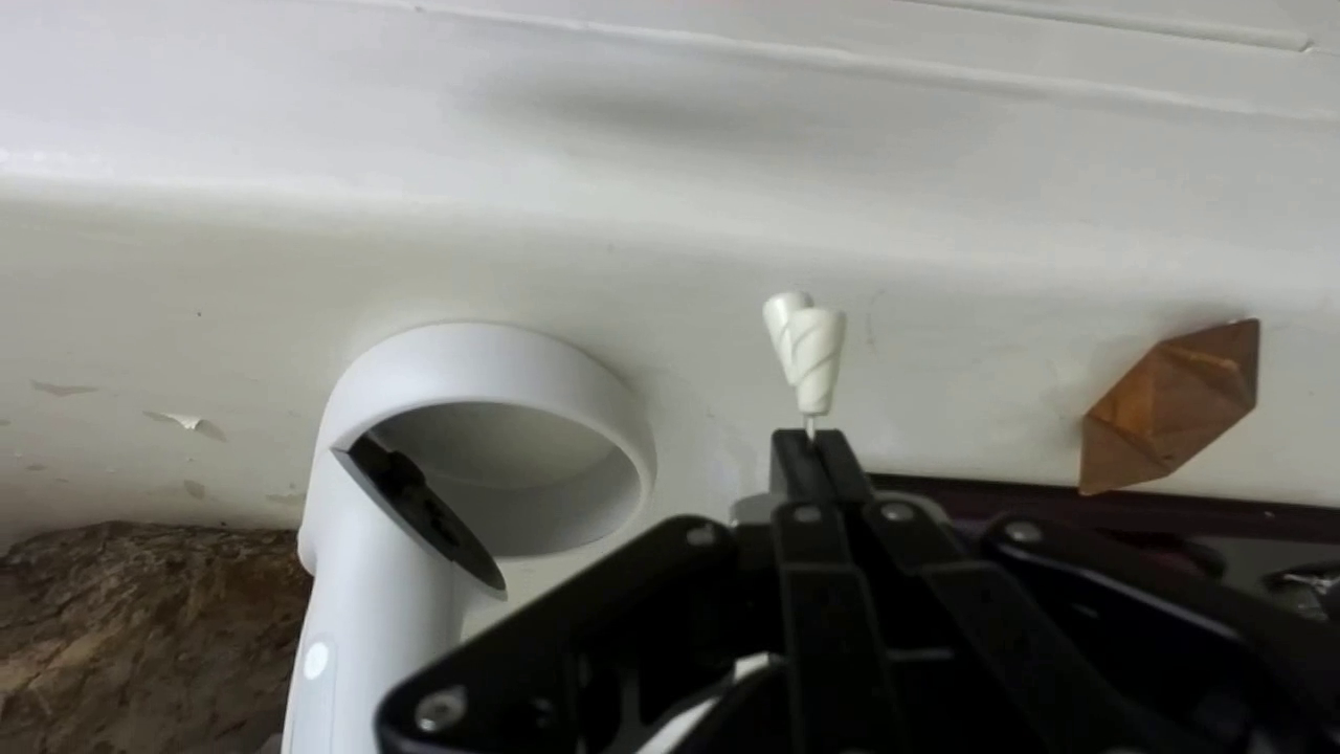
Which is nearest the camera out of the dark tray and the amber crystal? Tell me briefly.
Pretty sure it's the amber crystal.
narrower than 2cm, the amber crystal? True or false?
False
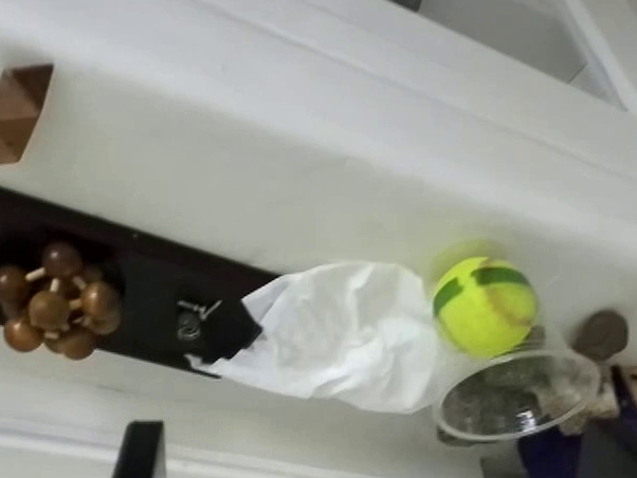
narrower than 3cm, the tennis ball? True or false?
False
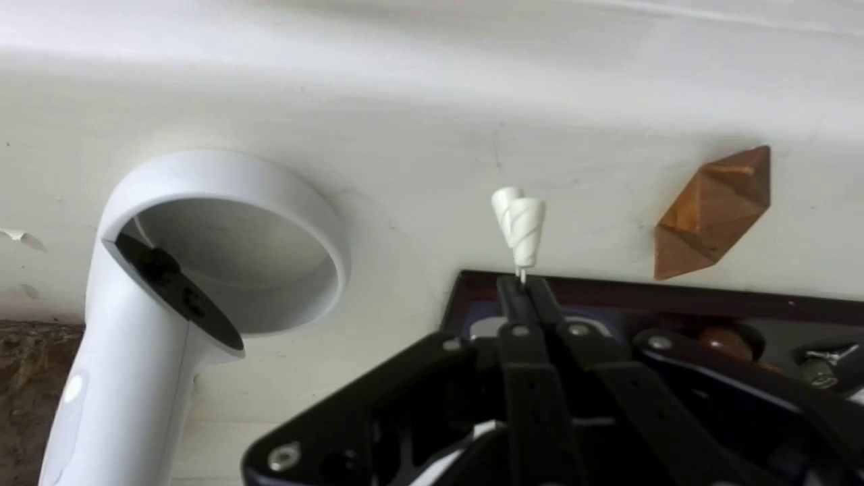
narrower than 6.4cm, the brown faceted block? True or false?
True
